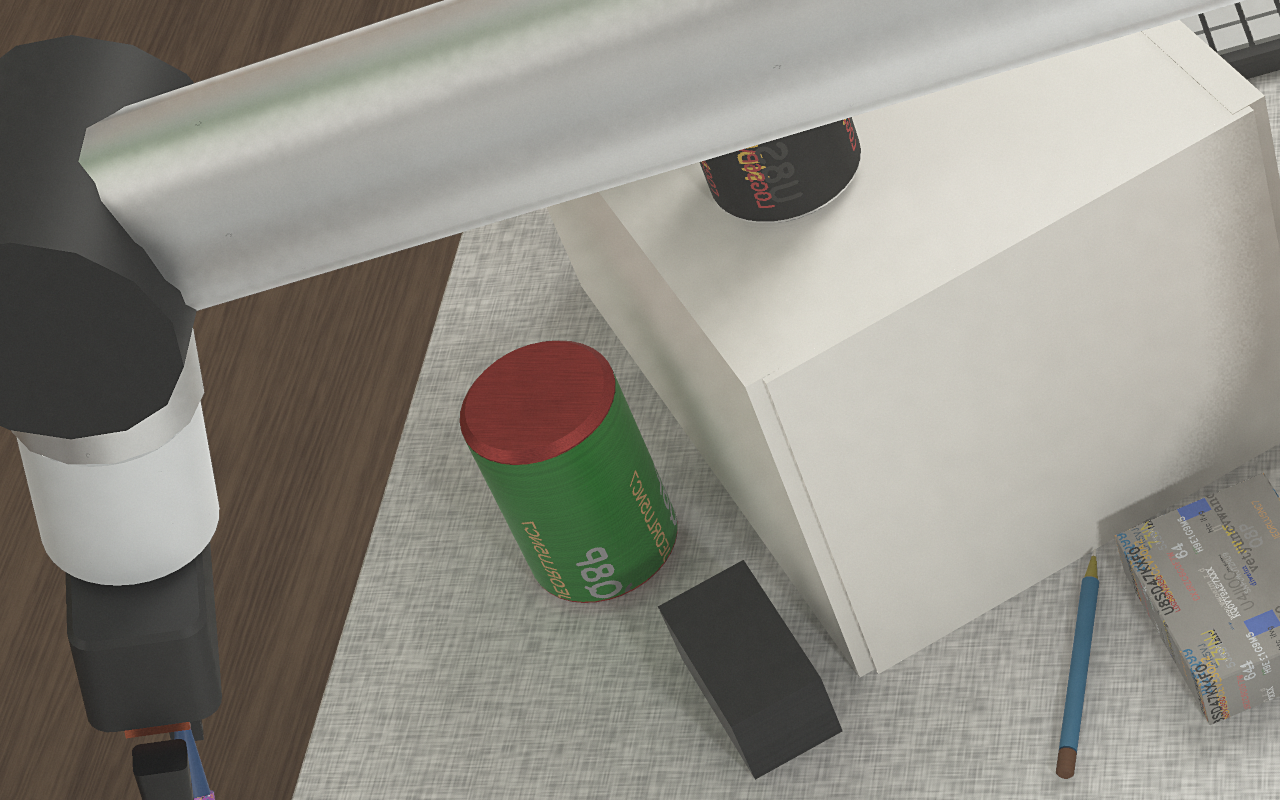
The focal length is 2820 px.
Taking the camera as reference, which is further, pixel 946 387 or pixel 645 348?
pixel 645 348

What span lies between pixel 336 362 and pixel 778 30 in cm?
204.4

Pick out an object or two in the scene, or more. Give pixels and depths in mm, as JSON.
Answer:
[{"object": "box", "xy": [1215, 593], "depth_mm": 1191}, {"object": "can", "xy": [569, 470], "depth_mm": 1257}]

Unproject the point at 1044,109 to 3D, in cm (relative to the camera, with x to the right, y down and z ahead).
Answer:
(16.8, -12.1, 117.3)

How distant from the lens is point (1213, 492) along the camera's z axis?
1263mm

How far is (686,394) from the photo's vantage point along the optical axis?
51.25 inches

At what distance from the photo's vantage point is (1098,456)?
122.4 centimetres

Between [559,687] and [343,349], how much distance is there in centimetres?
153.2

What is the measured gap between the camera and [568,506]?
1.272m

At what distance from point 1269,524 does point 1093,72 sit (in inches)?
8.20

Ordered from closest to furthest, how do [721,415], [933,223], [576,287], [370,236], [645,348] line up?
[370,236] < [933,223] < [721,415] < [645,348] < [576,287]

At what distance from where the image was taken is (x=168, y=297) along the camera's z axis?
86.2 centimetres

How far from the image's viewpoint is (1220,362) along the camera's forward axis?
1.221 m

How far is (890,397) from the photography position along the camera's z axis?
114.8 cm

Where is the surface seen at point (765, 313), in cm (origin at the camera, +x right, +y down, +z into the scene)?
(5.1, -3.5, 114.1)

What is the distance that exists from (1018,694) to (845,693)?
78 mm

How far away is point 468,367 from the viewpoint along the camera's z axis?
1460 mm

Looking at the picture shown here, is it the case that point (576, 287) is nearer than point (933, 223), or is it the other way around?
point (933, 223)
